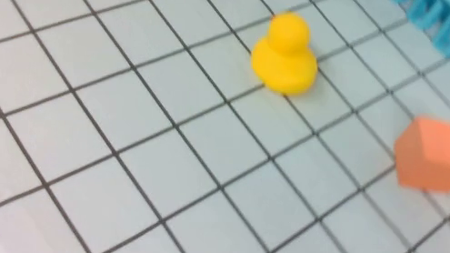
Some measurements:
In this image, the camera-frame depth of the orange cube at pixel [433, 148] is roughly 35 centimetres.
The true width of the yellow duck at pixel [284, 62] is 4 centimetres.
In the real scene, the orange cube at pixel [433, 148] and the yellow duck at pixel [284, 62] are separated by 11 centimetres, point to point.
